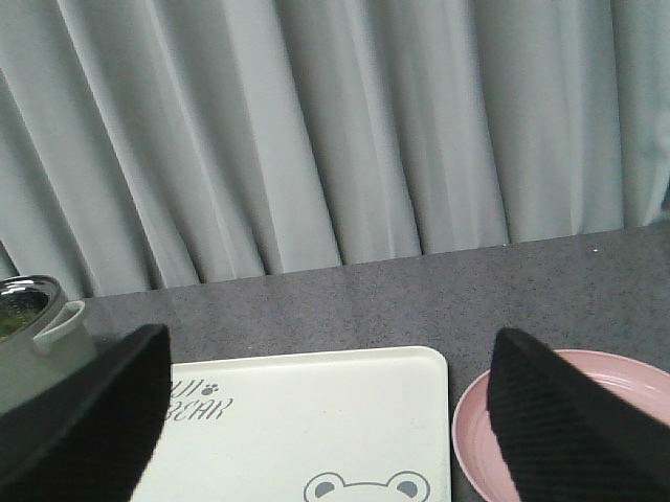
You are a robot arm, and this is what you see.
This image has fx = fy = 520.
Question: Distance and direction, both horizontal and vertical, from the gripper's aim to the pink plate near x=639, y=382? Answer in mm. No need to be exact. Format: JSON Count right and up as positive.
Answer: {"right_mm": 263, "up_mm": -207}

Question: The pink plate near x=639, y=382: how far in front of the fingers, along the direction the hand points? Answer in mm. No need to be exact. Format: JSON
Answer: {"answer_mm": 267}

